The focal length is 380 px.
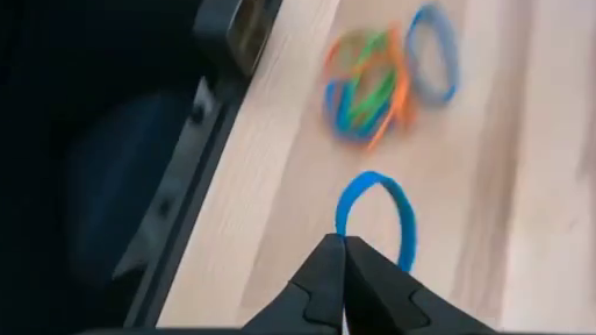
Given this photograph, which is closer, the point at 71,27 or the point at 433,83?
the point at 433,83

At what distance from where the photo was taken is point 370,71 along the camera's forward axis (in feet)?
0.83

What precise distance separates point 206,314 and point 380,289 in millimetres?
171

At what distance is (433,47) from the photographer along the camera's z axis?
263 mm

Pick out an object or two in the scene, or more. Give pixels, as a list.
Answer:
- blue band (377,211)

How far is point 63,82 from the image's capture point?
0.50 meters

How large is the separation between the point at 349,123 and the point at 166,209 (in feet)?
0.43

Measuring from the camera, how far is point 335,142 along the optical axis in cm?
24.6

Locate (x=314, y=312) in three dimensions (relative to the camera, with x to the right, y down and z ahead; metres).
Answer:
(0.003, 0.024, 0.061)

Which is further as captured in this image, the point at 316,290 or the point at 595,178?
the point at 595,178

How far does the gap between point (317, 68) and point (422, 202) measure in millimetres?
120

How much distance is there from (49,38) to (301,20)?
0.41 metres

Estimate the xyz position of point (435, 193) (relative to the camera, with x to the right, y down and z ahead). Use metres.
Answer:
(0.083, 0.016, 0.223)

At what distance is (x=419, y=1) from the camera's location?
0.28 m

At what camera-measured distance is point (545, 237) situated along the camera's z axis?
20.4cm

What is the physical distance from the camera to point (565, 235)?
0.666 feet

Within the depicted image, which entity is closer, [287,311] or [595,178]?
[287,311]

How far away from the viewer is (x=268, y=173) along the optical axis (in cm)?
24.4
